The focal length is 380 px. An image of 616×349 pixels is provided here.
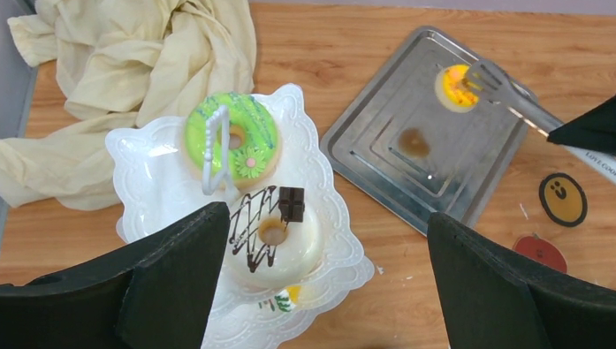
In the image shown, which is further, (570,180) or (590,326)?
(570,180)

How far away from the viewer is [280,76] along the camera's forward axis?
622 millimetres

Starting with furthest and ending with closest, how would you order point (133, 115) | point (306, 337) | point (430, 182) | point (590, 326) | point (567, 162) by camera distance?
1. point (567, 162)
2. point (430, 182)
3. point (133, 115)
4. point (306, 337)
5. point (590, 326)

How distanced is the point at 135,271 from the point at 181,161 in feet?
0.594

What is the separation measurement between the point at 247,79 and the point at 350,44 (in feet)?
0.723

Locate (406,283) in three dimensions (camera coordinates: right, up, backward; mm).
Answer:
(136, -149, -519)

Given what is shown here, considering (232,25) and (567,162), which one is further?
(567,162)

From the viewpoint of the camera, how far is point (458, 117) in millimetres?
625

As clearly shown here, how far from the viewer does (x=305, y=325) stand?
47.0cm

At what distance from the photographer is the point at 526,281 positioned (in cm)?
7.7

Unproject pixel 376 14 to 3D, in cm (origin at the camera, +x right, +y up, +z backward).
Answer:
(12.7, 29.5, -69.1)

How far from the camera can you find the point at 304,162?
27.8 centimetres

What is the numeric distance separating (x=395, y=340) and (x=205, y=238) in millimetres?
439

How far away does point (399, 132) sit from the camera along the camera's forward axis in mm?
603

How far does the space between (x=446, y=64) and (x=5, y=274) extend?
2.332ft

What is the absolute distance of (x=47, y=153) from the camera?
0.511 metres

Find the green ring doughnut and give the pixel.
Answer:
[231, 134]

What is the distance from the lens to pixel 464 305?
10.6 centimetres
